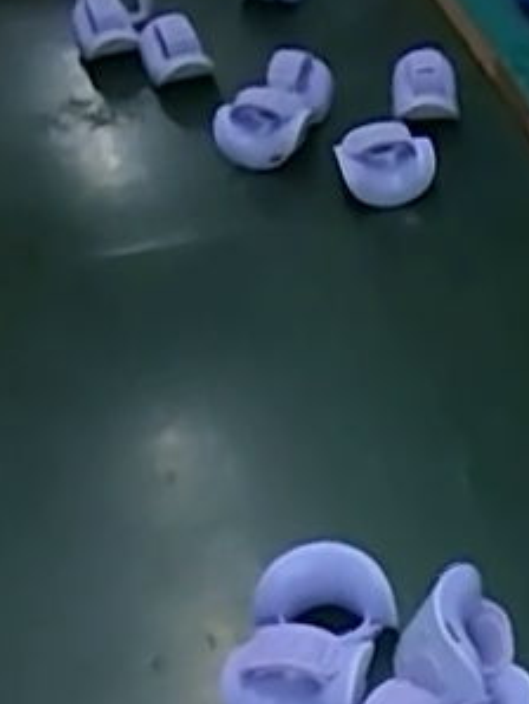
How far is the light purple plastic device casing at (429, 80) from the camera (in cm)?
59.2
